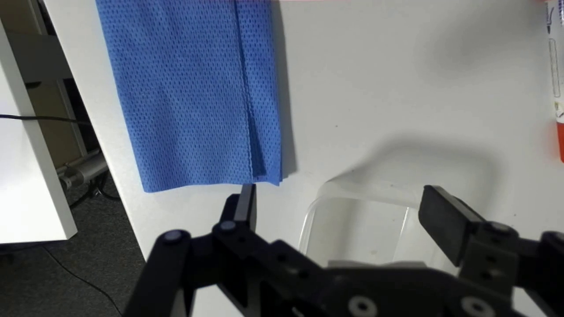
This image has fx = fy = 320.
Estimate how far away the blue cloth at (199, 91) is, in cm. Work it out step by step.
Real size ≈ 13.1 cm
Edge pixels: (119, 96), (276, 87)
Size in the image = sqrt((276 - 119)^2 + (96 - 87)^2) = 157 px
Depth = focal length * real size / size in the image = 320 * 13.1 / 157 = 26.7 cm
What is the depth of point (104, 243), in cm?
153.7
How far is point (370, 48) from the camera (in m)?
0.252
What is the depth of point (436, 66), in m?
0.254
